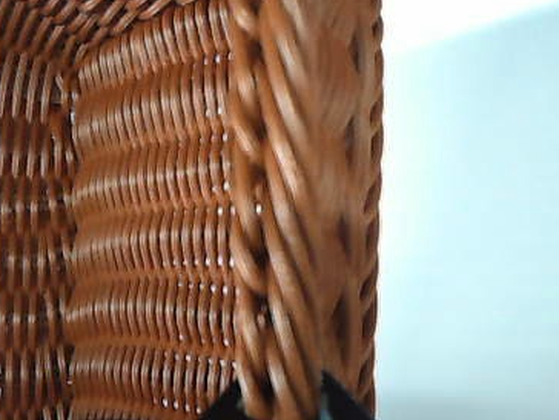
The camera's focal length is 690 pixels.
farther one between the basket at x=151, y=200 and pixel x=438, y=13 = pixel x=438, y=13
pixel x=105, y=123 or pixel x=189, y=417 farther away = pixel x=105, y=123
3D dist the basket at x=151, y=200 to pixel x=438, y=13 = 11.3 inches
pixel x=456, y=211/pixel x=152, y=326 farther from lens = pixel x=456, y=211
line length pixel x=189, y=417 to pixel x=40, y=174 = 4.3 inches
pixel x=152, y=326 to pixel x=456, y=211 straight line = 8.2 inches
